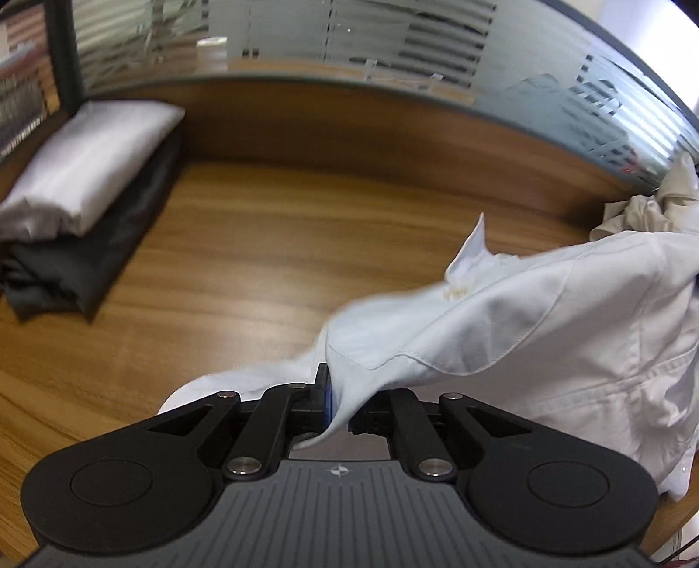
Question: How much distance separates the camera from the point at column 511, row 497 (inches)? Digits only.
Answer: 1.9

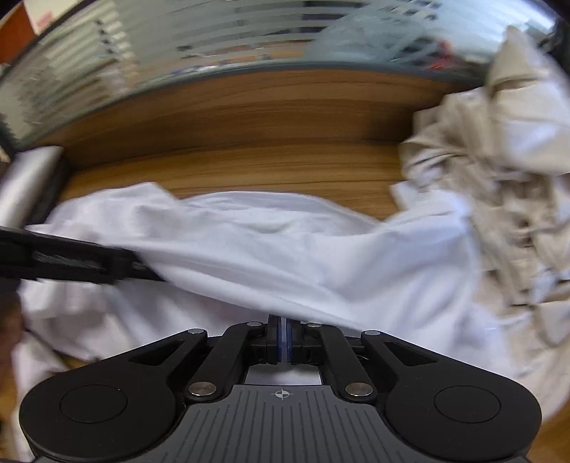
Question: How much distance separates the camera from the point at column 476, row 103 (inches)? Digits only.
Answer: 9.1

